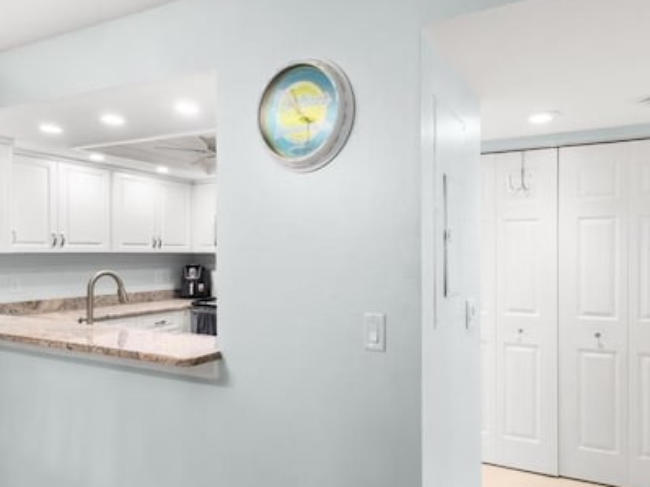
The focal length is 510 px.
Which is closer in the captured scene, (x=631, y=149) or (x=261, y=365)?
(x=261, y=365)

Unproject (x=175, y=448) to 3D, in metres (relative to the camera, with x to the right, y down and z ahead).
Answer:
(-0.59, 0.83, 2.07)

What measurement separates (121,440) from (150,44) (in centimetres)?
167

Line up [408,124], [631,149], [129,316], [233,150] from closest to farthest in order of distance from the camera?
1. [408,124]
2. [233,150]
3. [631,149]
4. [129,316]

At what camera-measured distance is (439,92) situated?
1.74m

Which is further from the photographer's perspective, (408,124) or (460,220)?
(460,220)

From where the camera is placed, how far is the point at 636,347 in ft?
9.01

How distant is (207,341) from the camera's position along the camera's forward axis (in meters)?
2.19

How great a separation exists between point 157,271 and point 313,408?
3965 millimetres

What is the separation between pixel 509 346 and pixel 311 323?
76.5 inches

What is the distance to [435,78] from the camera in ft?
5.60

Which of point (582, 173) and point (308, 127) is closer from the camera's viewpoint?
point (308, 127)

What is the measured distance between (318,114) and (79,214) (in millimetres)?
3141

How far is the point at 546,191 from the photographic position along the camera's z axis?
10.1ft

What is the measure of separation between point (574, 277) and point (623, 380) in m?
0.67

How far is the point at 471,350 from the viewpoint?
2147 mm

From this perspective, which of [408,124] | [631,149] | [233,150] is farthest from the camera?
[631,149]

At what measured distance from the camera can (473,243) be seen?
2199 mm

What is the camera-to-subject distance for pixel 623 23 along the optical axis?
1.52m

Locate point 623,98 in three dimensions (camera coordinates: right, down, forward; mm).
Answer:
(1398, -680, 2250)

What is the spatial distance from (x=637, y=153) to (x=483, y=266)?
114 cm

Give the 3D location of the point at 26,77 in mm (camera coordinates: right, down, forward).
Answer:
(-1440, -806, 2752)

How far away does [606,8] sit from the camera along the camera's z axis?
56.8 inches
